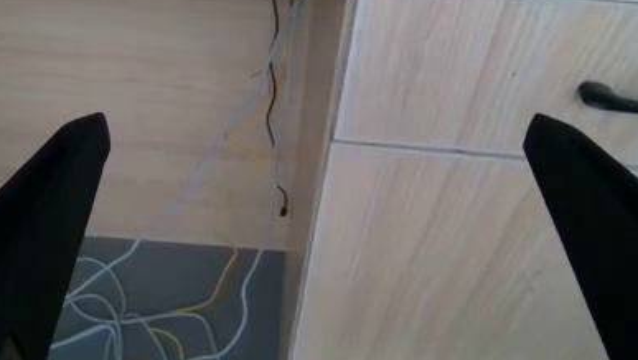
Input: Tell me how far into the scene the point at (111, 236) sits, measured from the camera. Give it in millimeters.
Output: ~1185 mm
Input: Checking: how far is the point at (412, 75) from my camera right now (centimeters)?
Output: ~36.3 cm
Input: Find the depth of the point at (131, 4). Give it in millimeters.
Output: ~795 mm
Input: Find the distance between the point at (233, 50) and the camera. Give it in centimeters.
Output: ~85.9 cm
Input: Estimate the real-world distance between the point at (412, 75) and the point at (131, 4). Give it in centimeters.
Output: ~59.4 cm
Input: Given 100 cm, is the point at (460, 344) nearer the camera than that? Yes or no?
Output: yes
